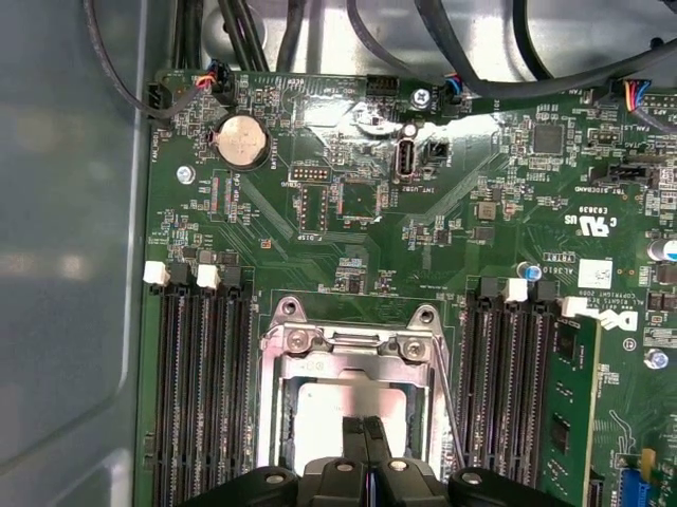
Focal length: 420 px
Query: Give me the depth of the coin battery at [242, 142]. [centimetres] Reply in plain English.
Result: I'd say 16.6 centimetres.
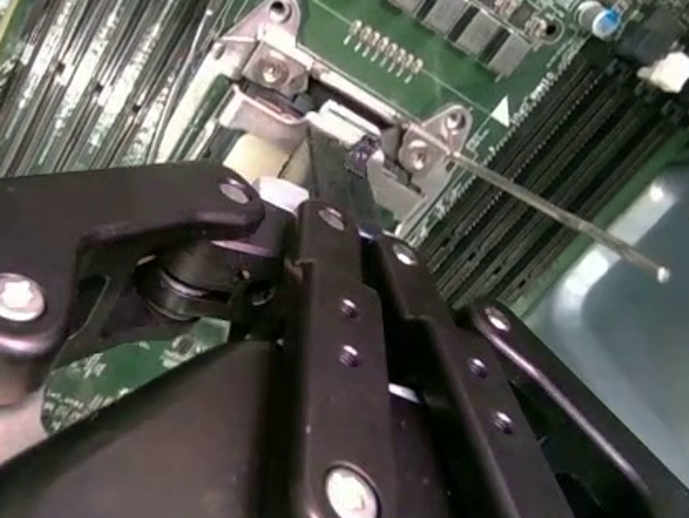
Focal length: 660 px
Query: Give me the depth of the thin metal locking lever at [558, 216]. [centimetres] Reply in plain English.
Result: I'd say 14.2 centimetres.
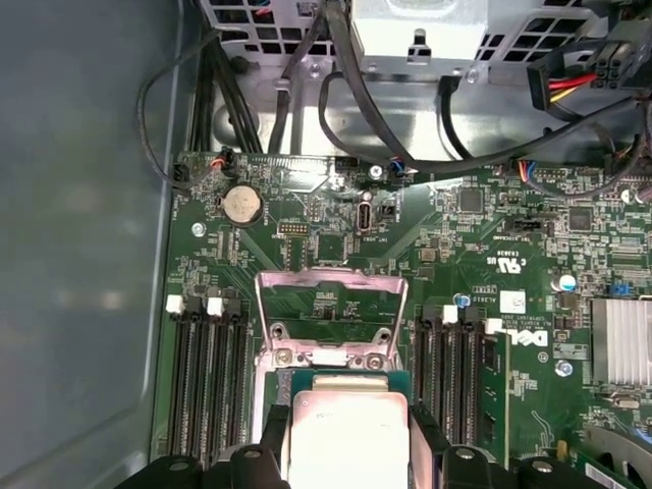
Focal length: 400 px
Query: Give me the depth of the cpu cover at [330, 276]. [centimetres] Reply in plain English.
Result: I'd say 21.5 centimetres.
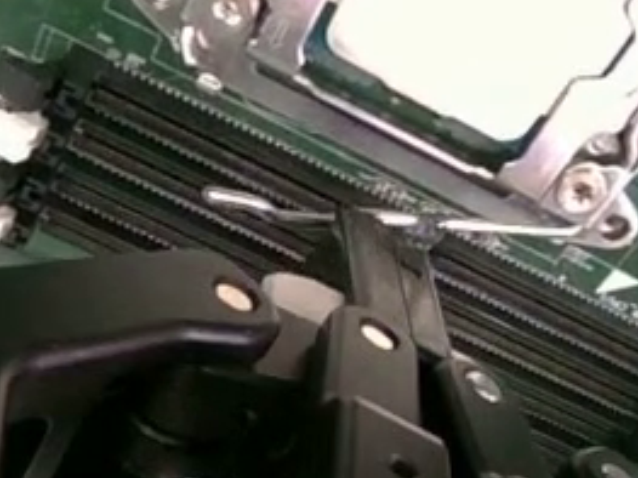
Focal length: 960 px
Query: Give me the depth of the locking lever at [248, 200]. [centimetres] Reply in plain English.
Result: I'd say 18.4 centimetres.
